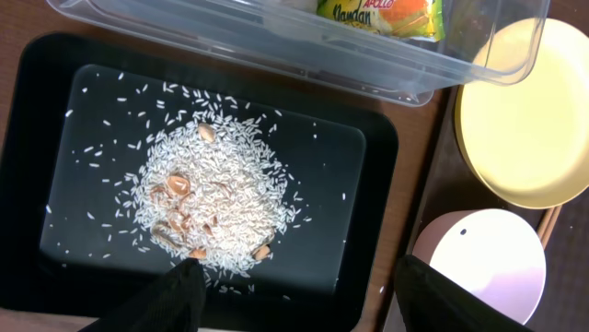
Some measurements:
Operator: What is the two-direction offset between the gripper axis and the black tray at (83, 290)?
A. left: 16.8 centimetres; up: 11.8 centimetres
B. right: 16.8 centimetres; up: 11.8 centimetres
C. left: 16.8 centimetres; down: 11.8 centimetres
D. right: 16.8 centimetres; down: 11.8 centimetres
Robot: C. left: 16.8 centimetres; down: 11.8 centimetres
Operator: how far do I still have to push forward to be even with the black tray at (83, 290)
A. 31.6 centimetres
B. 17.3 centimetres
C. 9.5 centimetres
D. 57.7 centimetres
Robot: C. 9.5 centimetres
